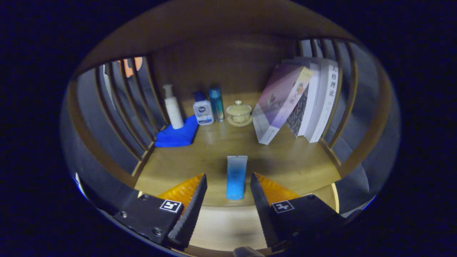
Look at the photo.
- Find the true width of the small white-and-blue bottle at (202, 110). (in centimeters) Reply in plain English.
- About 6.1cm.
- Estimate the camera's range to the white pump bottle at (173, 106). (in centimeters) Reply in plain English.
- About 34.8cm from the camera.
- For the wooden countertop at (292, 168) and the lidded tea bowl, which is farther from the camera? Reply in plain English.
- The lidded tea bowl is further.
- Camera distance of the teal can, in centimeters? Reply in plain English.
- The camera is 36.9cm from the teal can.
